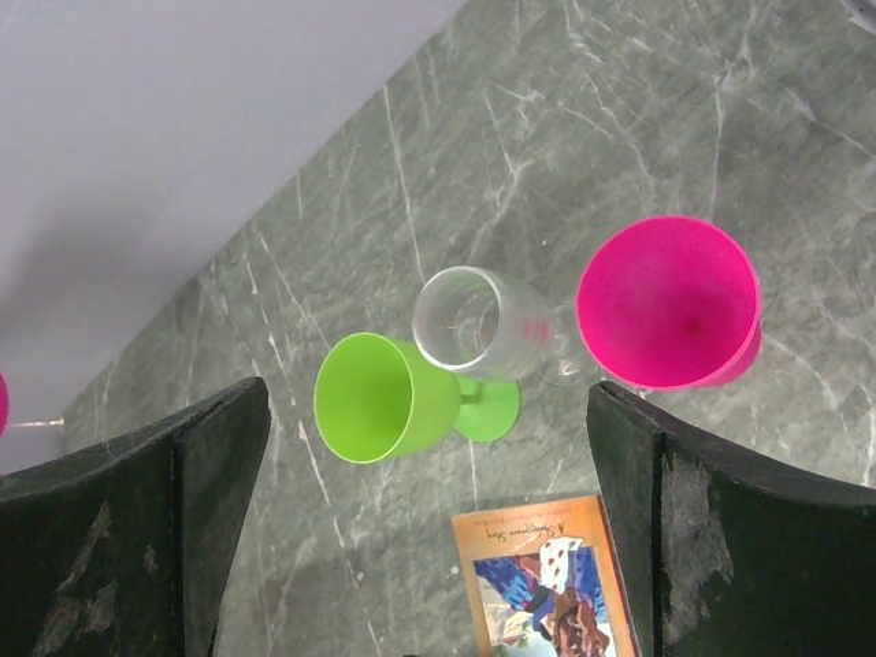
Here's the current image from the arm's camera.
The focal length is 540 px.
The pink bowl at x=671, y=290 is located 21.8 cm from the end effector's fingertips.
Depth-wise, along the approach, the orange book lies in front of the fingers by 2.0 cm.
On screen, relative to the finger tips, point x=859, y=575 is lower.
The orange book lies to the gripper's right.
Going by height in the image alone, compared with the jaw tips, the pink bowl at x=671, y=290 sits higher.
